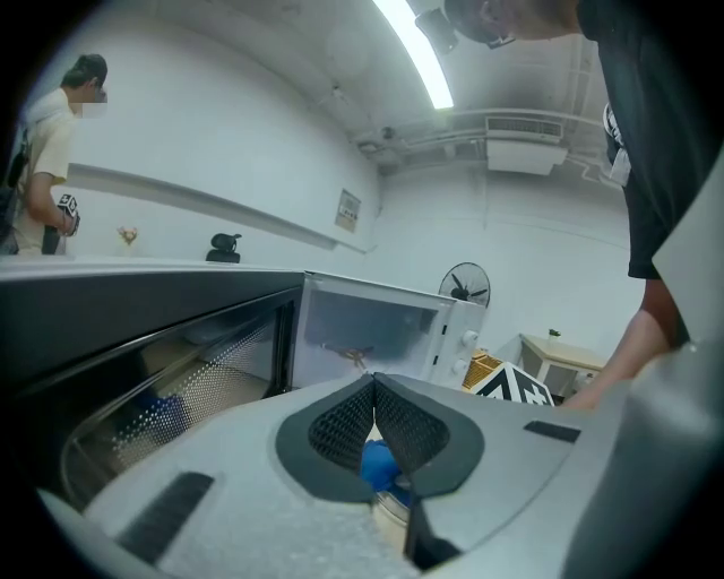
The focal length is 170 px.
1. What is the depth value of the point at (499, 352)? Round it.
Maybe 70 in.
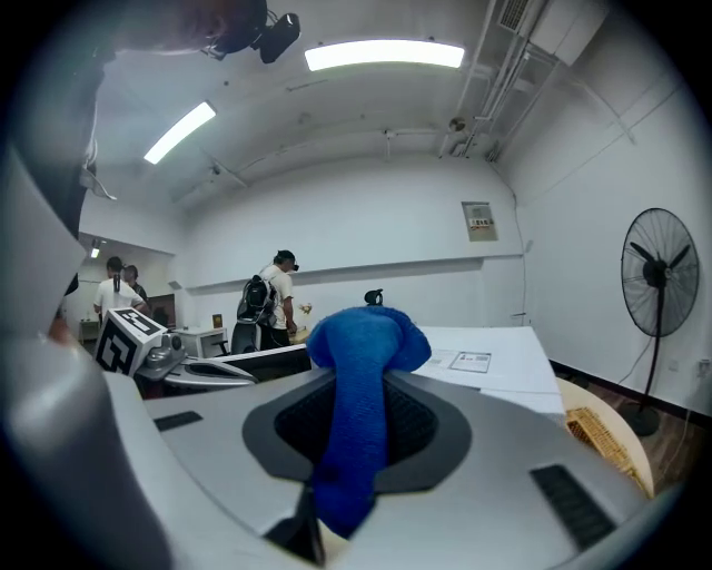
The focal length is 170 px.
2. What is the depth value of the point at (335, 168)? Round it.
Maybe 82 in.
